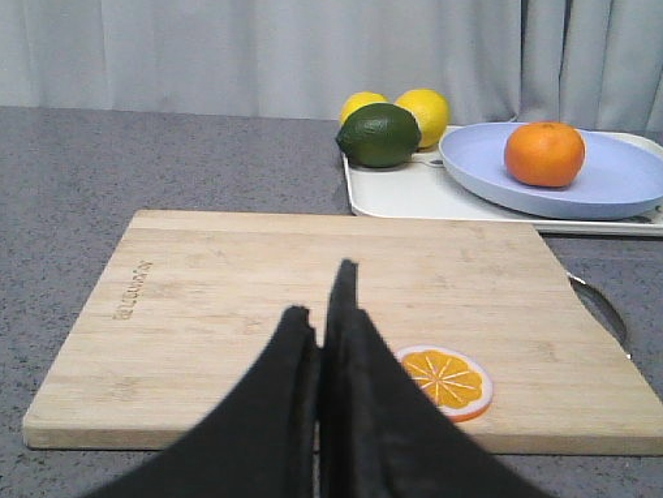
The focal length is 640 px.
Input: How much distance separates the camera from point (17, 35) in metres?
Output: 0.761
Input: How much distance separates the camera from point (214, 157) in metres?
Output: 0.688
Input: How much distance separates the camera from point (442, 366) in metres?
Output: 0.363
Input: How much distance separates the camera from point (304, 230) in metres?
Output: 0.510
